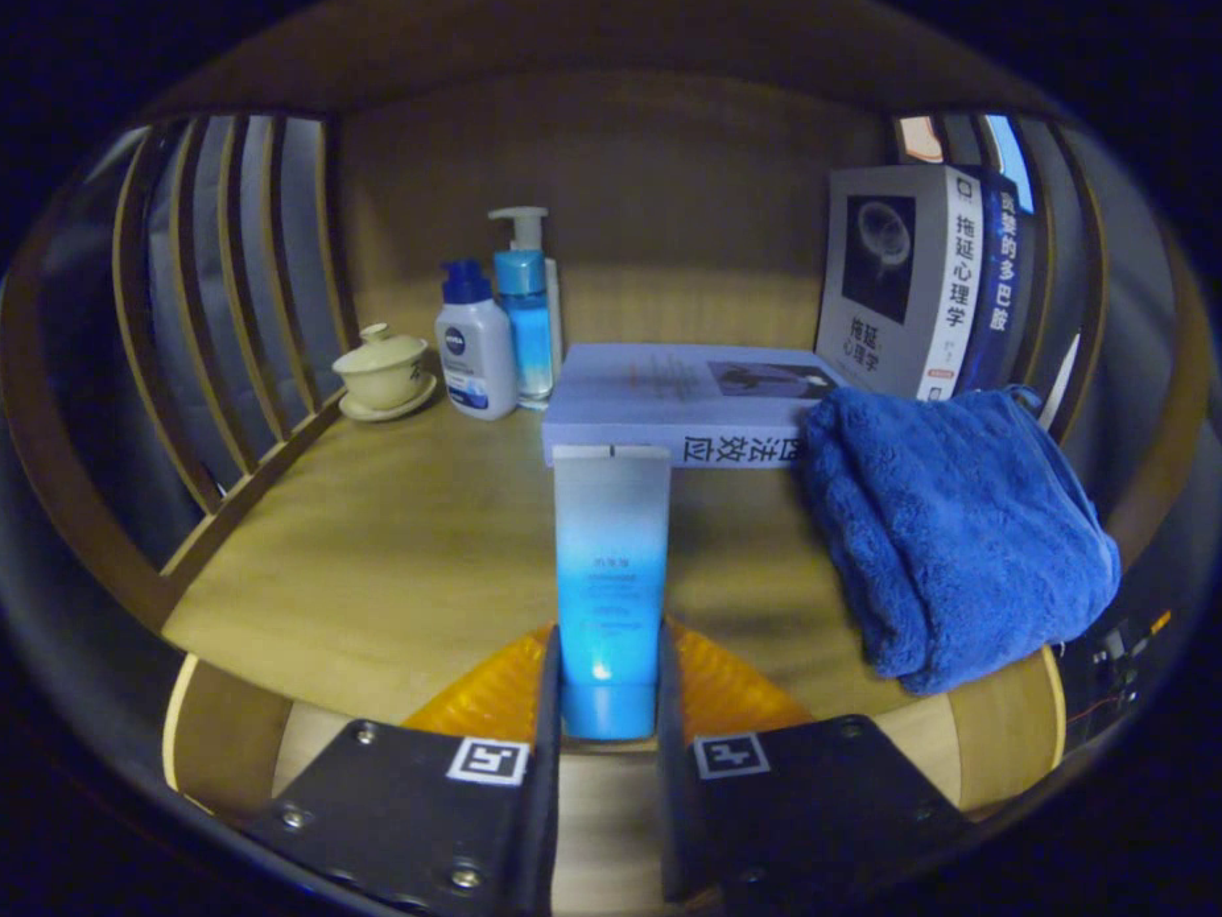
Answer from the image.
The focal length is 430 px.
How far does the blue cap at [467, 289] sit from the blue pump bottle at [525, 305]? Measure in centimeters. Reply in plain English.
Close to 4.6 centimetres.
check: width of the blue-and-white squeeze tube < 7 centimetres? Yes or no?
Yes.
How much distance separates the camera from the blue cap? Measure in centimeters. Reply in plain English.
26.7 centimetres from the camera.
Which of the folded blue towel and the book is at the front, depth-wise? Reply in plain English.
The folded blue towel is the nearer one.
